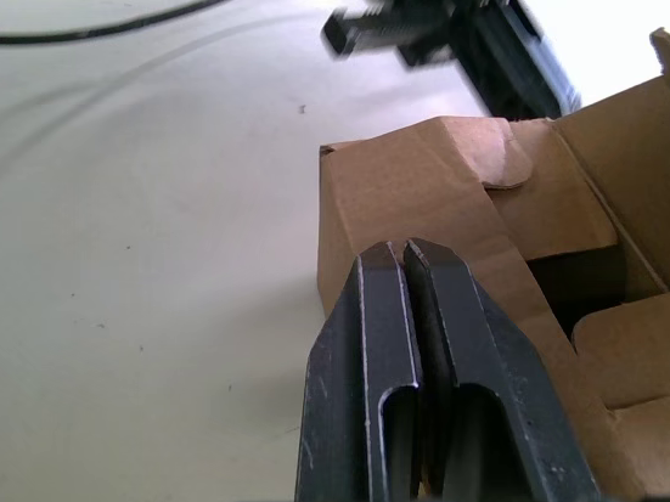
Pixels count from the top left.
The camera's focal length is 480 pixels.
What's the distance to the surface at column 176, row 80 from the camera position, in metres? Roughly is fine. 0.22 metres
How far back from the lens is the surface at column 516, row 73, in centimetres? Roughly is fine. 16 centimetres
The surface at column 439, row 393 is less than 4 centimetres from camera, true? no
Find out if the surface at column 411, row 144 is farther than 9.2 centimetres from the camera yes
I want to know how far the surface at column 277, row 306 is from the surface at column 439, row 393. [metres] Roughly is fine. 0.10 metres
